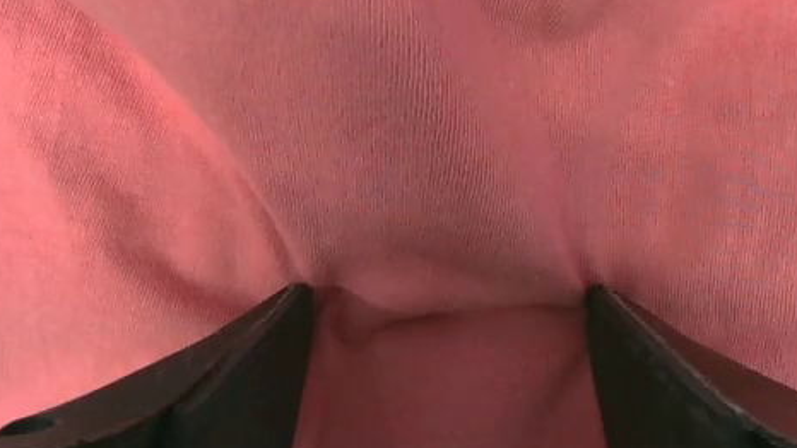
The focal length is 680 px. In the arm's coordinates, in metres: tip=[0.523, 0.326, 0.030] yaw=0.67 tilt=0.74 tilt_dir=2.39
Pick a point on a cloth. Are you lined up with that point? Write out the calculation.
Cloth: at (452, 65)
Going straight down, the gripper lands at: (446, 303)
Offset right in the picture: about 0.004 m
Offset up in the picture: about 0.049 m
Picture right, in the arm's axes = (cos(yaw), sin(yaw)) = (cos(0.67), sin(0.67)) = (0.784, 0.621)
Picture up, in the arm's axes = (-sin(yaw), cos(yaw)) = (-0.621, 0.784)
Move = offset right * picture right + offset up * picture up = 0.004 * (0.784, 0.621) + 0.049 * (-0.621, 0.784) = (-0.027, 0.041) m
Goal = tip + move = (0.523, 0.326) + (-0.027, 0.041) = (0.496, 0.367) m
Length of the move = sqrt((-0.027)^2 + 0.041^2) = 0.049 m
Lined up (within 0.02 m)? 0.049 >= 0.02, so no
